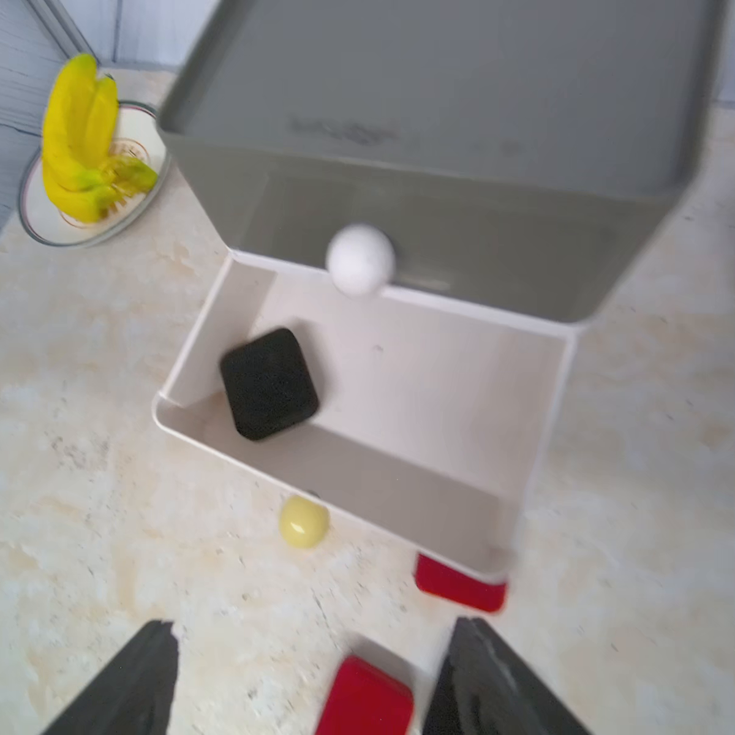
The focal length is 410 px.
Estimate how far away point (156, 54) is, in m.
0.533
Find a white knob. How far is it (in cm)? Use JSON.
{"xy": [361, 257], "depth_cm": 17.0}
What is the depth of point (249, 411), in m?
0.253
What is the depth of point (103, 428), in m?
0.395
